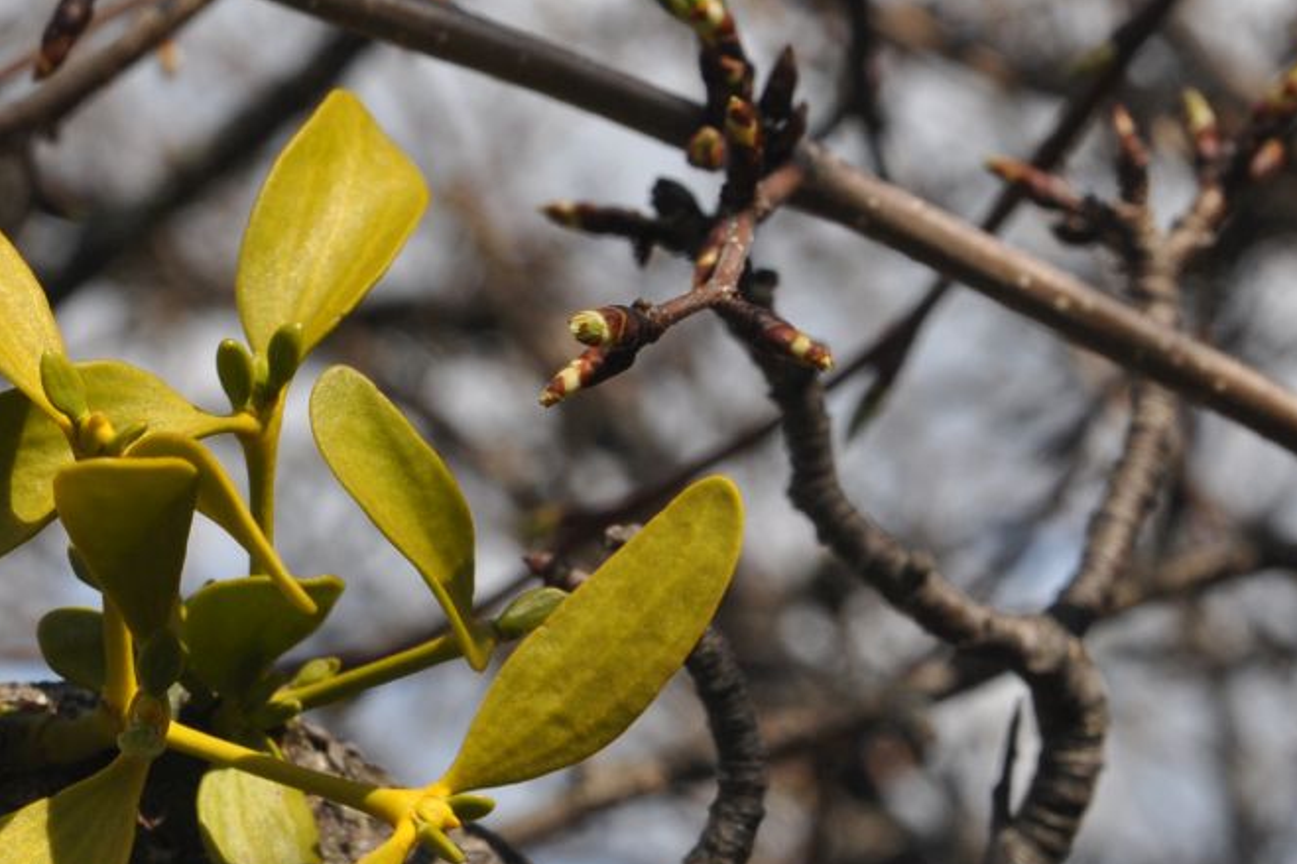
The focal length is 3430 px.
How far is the forked green stem located at (294, 774) from me, looking through this camera?
A) 0.181 m B) 0.338 m
=> B
From the camera, how far is pixel (382, 184)?
A) 0.349 m B) 0.116 m C) 0.605 m D) 0.201 m
=> A
Where along the depth axis is pixel (546, 685), counting from the camera?
A) 0.324 m B) 0.176 m
=> A
Using depth, how far is the forked green stem located at (294, 774) from pixel (546, 685)?
A) 0.044 m B) 0.029 m
=> B
